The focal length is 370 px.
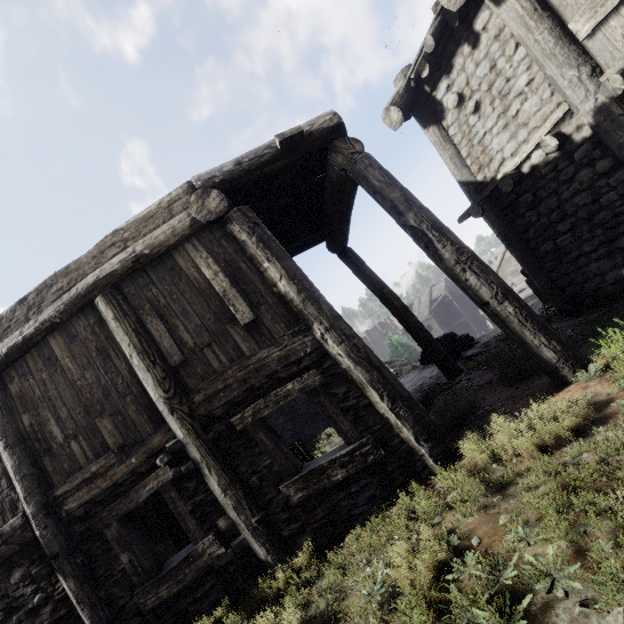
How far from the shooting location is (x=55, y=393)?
5303mm

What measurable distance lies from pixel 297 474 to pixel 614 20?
7.61 meters

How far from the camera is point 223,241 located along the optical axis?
553 cm

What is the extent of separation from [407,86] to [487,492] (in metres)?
8.29

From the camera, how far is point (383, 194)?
5.44 metres

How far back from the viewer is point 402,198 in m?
5.36

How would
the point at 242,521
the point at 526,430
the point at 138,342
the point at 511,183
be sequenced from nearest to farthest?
the point at 526,430, the point at 242,521, the point at 138,342, the point at 511,183

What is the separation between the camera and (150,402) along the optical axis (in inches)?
205

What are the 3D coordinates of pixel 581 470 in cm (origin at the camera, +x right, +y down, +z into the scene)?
(228, 135, 318)

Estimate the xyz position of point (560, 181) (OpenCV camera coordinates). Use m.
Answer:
(4.39, -2.31, 6.87)

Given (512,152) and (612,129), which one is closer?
(612,129)

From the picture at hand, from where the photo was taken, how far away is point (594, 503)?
9.04ft

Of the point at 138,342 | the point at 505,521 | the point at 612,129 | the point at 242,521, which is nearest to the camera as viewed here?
the point at 505,521

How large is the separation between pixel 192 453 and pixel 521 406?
180 inches

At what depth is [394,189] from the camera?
5398mm

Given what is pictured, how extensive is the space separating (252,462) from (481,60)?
805cm

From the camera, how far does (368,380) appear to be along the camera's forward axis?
194 inches

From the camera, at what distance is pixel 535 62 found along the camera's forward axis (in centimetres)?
631

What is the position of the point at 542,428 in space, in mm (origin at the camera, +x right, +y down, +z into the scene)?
(2404, 1228, 3932)

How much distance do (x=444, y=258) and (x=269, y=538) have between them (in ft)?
14.5

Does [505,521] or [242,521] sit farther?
[242,521]

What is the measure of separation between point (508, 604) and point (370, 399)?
9.01ft
